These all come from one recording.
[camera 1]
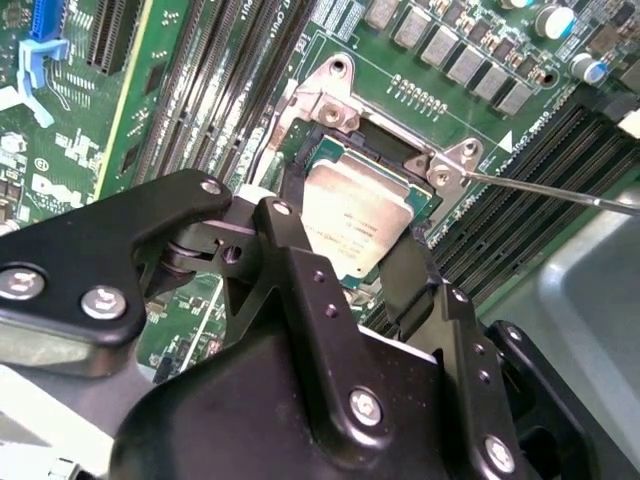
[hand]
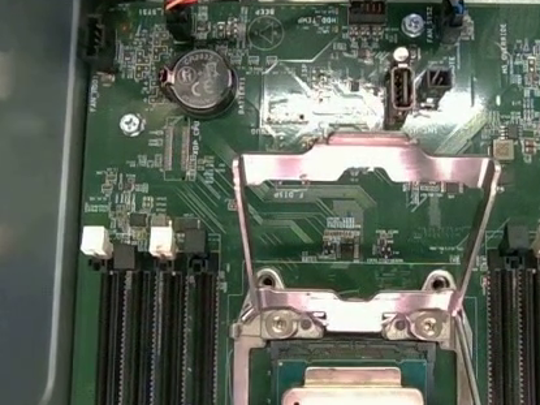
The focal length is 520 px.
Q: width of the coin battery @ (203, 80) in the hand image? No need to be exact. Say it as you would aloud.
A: Two centimetres
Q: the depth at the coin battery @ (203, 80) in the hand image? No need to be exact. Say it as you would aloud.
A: Seventeen centimetres
